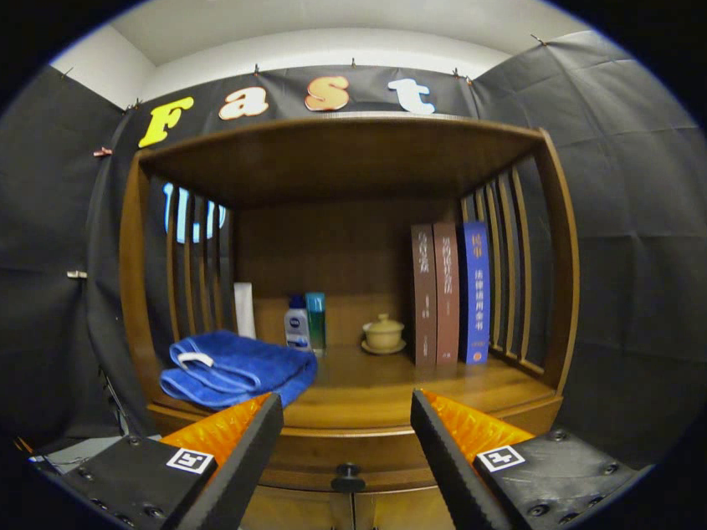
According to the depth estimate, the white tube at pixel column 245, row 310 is 20.8 in from the camera.
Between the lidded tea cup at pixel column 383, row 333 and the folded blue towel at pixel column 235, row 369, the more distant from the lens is the lidded tea cup.
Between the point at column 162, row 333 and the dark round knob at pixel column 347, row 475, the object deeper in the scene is the point at column 162, row 333.
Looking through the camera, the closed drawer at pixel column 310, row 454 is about 9.2 in away.
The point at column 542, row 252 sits 32.6 in from the camera.
